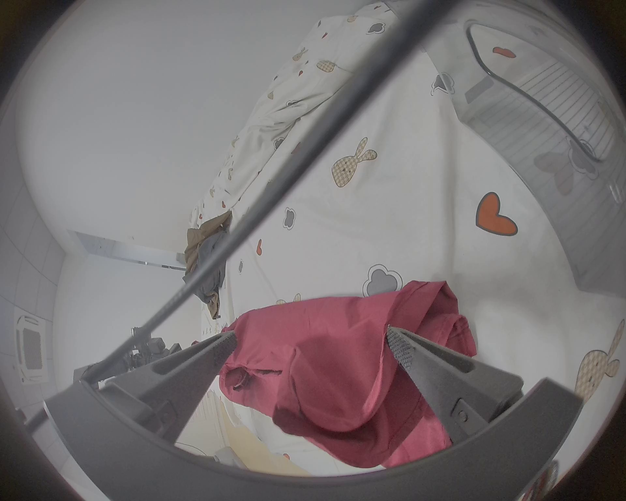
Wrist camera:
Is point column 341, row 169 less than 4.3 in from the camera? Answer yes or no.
no
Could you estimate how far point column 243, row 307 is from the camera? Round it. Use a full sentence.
Looking through the camera, point column 243, row 307 is about 45 cm away.
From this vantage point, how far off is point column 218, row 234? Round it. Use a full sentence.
From where the picture was taken, point column 218, row 234 is about 68 cm away.
